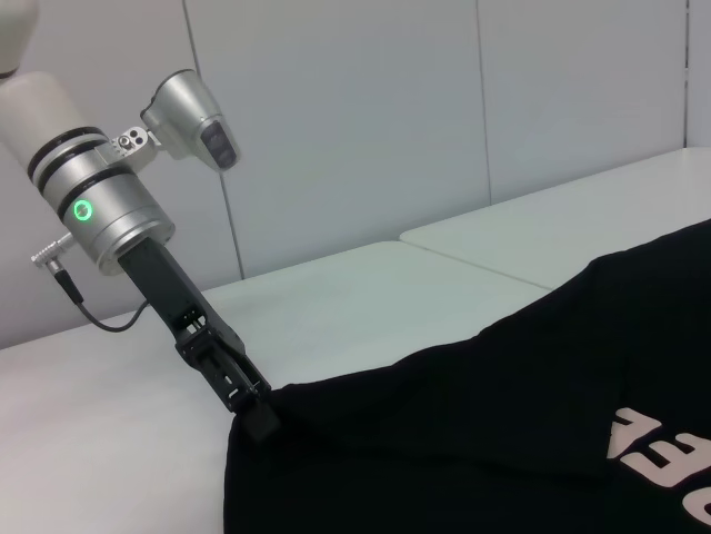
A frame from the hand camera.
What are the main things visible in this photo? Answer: Robot arm, black fabric, white surface, pale wall
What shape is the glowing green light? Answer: A ring
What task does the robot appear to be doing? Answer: Handling a piece of clothing or cloth
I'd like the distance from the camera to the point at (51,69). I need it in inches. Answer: 28.1 inches
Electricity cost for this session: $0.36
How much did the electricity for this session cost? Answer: The electricity for this session cost $0.36.
